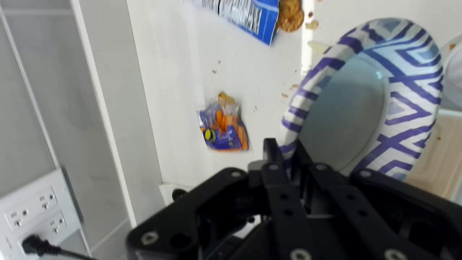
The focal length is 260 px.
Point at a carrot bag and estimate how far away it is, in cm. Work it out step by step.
Pixel: (220, 122)
Edges: (215, 101), (229, 151)
Size in pixels = √((229 - 215)² + (151 - 101)²) = 52 px
Physical size ≈ 9.3 cm
Distance from the camera = focal length × physical size / size in pixels = 260 × 9.3 / 52 = 46.5 cm
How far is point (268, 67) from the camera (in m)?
0.431
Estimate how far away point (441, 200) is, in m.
0.102
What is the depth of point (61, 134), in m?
0.416
